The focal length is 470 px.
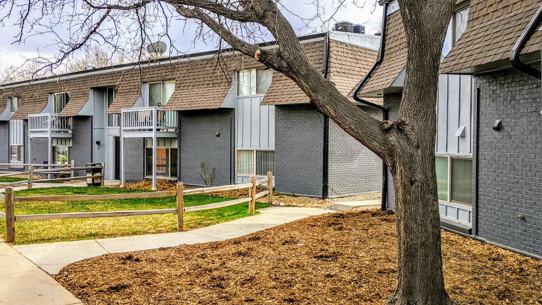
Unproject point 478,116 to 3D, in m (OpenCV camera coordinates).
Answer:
(3.87, -0.67, 8.88)

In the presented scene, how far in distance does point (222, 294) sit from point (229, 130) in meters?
13.9

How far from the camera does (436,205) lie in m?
5.05

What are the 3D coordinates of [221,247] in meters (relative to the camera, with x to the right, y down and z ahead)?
(-0.89, 1.71, 8.53)

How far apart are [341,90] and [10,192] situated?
1022 centimetres

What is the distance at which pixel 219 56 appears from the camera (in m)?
8.19

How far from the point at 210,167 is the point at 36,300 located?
47.0 ft

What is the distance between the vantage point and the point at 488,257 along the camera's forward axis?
297 inches

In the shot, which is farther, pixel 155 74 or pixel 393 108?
pixel 155 74

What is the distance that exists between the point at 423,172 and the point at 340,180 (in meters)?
11.6

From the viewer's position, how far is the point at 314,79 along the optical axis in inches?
214

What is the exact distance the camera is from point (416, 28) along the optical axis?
5.23m

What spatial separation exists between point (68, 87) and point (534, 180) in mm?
25162

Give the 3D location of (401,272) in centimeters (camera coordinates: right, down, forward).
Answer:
(140, 129, 510)

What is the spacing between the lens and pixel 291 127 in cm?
1709

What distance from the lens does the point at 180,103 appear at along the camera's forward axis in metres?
20.1

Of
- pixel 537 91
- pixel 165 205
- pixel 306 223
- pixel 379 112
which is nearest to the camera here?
pixel 537 91

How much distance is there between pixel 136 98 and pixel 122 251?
52.6 feet

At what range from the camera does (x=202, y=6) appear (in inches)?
242

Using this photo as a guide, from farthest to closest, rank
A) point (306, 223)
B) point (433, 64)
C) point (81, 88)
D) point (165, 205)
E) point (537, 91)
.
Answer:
1. point (81, 88)
2. point (165, 205)
3. point (306, 223)
4. point (537, 91)
5. point (433, 64)

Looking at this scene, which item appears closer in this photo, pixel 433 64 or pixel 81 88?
pixel 433 64

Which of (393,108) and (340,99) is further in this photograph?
(393,108)

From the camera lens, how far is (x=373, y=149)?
5246 mm
